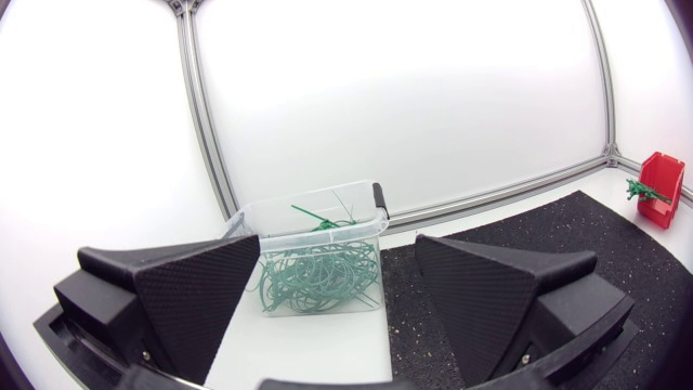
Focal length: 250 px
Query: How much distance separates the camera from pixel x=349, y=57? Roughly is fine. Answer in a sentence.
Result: The camera is 52 centimetres from pixel x=349, y=57.
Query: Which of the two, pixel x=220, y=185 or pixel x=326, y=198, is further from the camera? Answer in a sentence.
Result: The more distant is pixel x=220, y=185.
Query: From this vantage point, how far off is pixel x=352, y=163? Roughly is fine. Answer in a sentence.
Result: It's about 59 centimetres away.
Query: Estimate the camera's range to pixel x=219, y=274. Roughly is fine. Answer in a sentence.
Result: It's roughly 6 centimetres from the lens.
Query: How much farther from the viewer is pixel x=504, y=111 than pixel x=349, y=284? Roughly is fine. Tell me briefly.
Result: Just about 18 centimetres.
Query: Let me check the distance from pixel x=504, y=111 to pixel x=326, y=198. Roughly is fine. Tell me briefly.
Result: About 51 centimetres.
